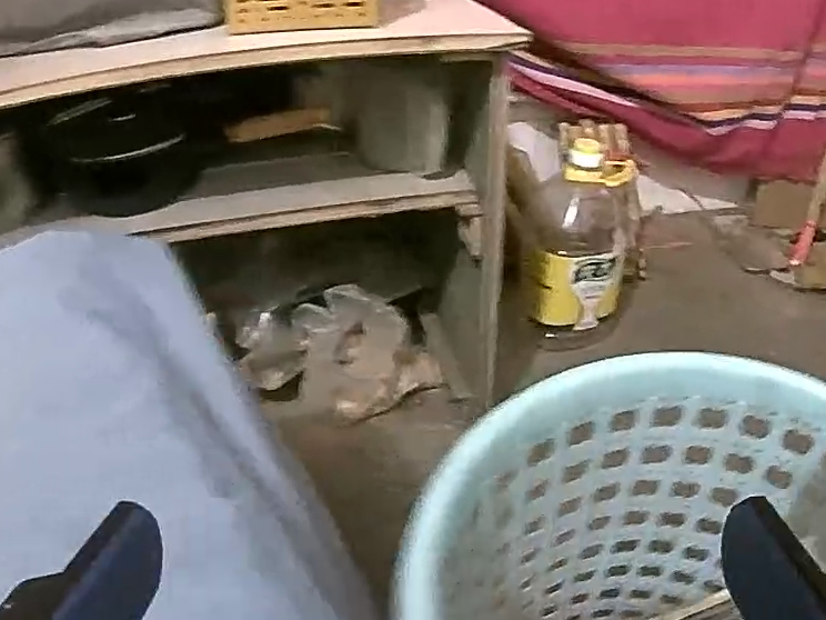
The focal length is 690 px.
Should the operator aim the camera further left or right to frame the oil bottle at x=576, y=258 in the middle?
right

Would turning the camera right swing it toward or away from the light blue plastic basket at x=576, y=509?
toward

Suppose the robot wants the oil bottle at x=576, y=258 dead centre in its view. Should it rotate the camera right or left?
right

